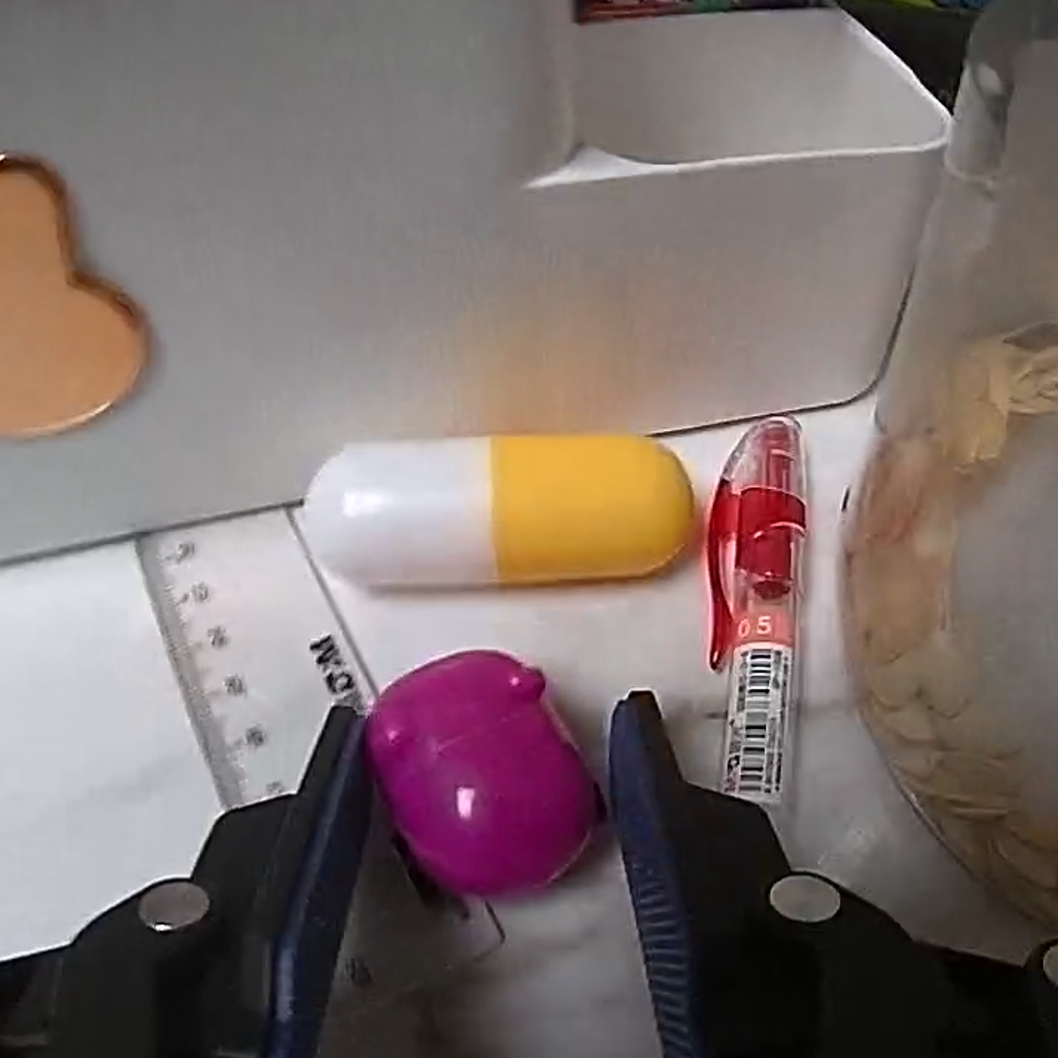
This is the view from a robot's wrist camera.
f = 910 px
Question: what depth is the magenta pig-shaped capsule near x=486, y=793 at
Give it in millimeters.
Answer: 107

Question: Which is further off, the white-and-yellow capsule near x=501, y=511 or the white bunny-marked box?
Answer: white-and-yellow capsule

Question: For my lab report, what is the width of the magenta pig-shaped capsule near x=486, y=793? Give it in millimeters.
Answer: 26

Question: In three-dimensional space, how far apart are the red pen near x=753, y=586 and the white bunny-marked box near x=190, y=230? Give it in millimeters.
Answer: 93

Question: How far is the magenta pig-shaped capsule near x=486, y=793 away from the white-and-yellow capsule near x=501, y=511? Give it in millimeters.
Answer: 41

